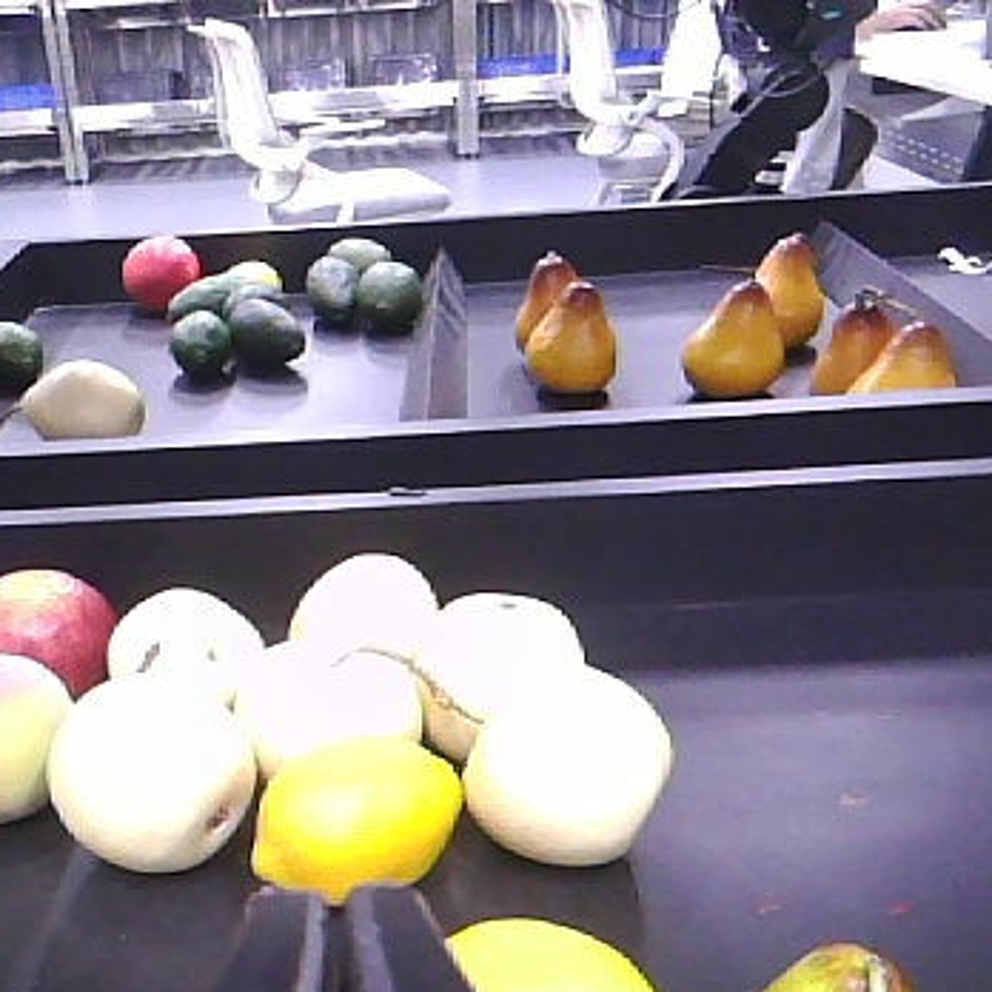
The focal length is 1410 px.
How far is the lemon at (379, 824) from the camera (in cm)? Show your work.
Physical size: about 7.3 cm
Edge pixels: (270, 788), (443, 846)
Size in the image = sqrt((443 - 270)^2 + (846 - 788)^2) = 182 px
Depth = focal length * physical size / size in the image = 1410 * 7.3 / 182 = 56.6 cm
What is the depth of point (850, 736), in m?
0.664
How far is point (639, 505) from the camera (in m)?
0.778
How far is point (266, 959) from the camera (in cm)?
10.1
